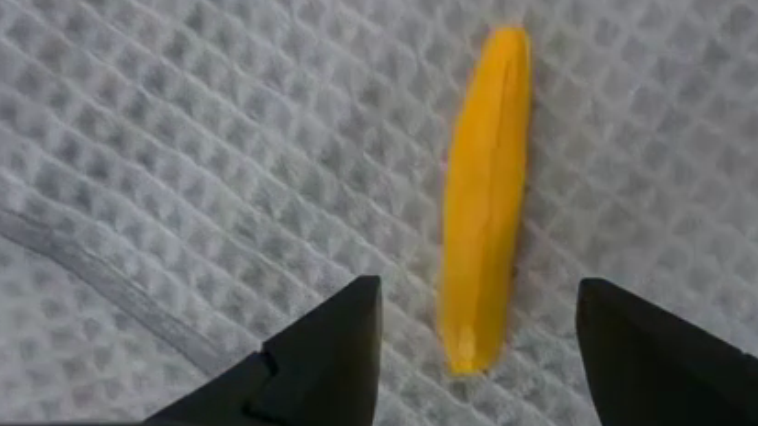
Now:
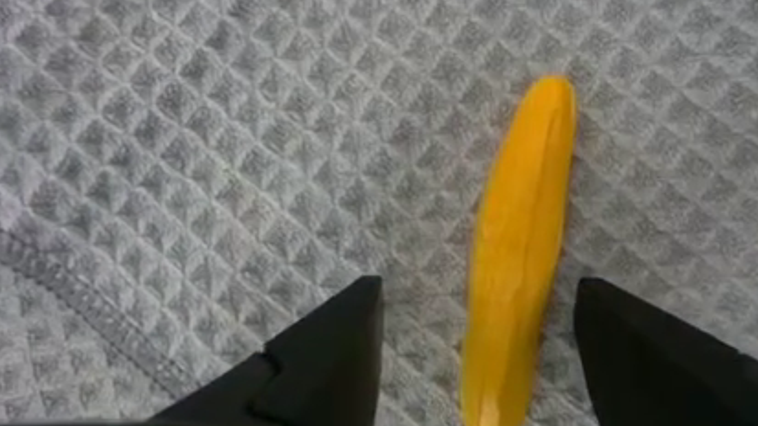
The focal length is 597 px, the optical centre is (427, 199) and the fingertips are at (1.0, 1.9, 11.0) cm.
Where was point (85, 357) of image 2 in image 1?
[97, 324]
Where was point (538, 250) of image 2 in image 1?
[503, 189]
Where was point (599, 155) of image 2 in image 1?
[557, 97]
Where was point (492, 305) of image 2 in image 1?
[464, 244]
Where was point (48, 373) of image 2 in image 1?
[65, 342]
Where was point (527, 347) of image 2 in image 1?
[499, 280]
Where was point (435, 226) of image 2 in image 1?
[408, 176]
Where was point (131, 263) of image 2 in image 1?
[131, 233]
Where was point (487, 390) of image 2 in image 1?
[463, 320]
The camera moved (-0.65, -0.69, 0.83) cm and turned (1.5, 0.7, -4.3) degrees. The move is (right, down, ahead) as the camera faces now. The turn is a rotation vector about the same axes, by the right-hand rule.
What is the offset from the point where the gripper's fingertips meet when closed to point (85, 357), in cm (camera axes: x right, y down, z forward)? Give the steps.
Same point in image 1: (97, 324)
Lens distortion: small
Without the rotation = (97, 324) rotated by (-1.5, -0.7, 4.3) degrees = (76, 316)
Parallax in y = 316 − 357 = -41 px
Pixels from centre = 316 − 199 = 117 px
Depth = (focal length × move down − pixels from centre × move ahead) ÷ parallax = (597 × (-0.69) − 117 × 0.83) ÷ (-41) = (-411.93 − 97.11) ÷ (-41) = -509.04 ÷ (-41) = 12.4 cm
Right of the camera = (x − centre x) × depth ÷ focal length = (85 − 427) × 12.4 ÷ 597 = -7.1 cm
Down from the camera = (y − centre y) × depth ÷ focal length = (357 − 199) × 12.4 ÷ 597 = 3.3 cm
From the fingertips = (right, down, depth) − fingertips = (-7.1, 3.3, 12.4) − (1.0, 1.9, 11.0) = (-8.1, 1.4, 1.4) cm
If I closed now, would that point be between the fingertips? no
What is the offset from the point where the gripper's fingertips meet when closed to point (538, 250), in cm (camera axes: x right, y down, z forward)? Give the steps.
Same point in image 1: (503, 189)
Lens distortion: small
Without the rotation = (503, 189) rotated by (-1.5, -0.7, 4.3) degrees = (496, 210)
Parallax in x = 496 − 538 = -42 px
Pixels from centre = 496 − 427 = 69 px
Depth = (focal length × move right − pixels from centre × move ahead) ÷ parallax = (597 × (-0.65) − 69 × 0.83) ÷ (-42) = (-388.05 − 57.27) ÷ (-42) = -445.32 ÷ (-42) = 10.6 cm
Right of the camera = (x − centre x) × depth ÷ focal length = (538 − 427) × 10.6 ÷ 597 = 2.0 cm
Down from the camera = (y − centre y) × depth ÷ focal length = (250 − 199) × 10.6 ÷ 597 = 0.9 cm
From the fingertips = (right, down, depth) − fingertips = (2.0, 0.9, 10.6) − (1.0, 1.9, 11.0) = (1.0, -1.0, -0.4) cm
If I closed now, would that point be between the fingertips? maybe
